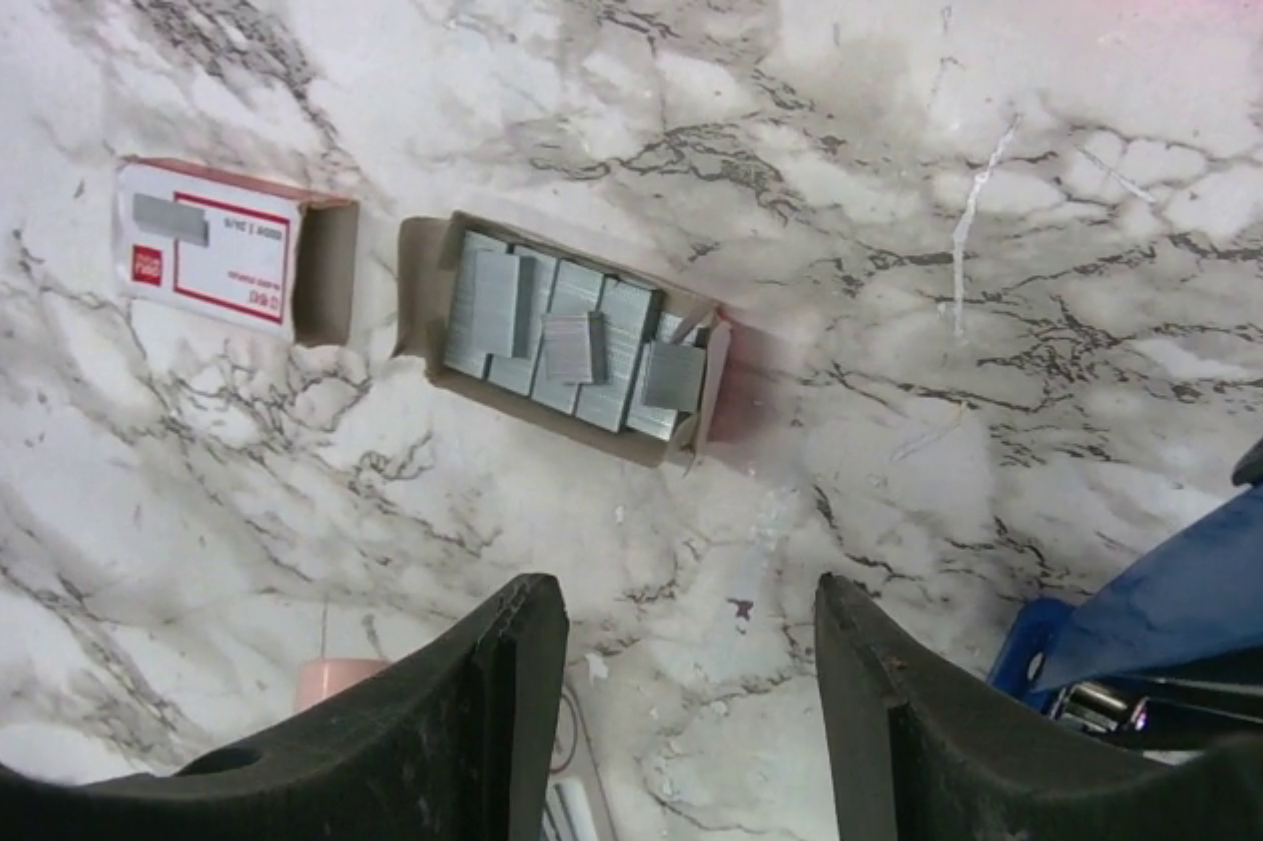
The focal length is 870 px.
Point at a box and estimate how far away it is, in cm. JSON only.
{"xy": [232, 240], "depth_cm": 22.4}
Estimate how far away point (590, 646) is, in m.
0.230
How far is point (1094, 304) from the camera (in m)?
0.168
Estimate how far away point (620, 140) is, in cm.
19.6
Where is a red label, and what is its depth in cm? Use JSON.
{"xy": [148, 260], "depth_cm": 23.8}
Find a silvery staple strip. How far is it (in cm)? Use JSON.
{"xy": [626, 300], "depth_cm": 19.6}
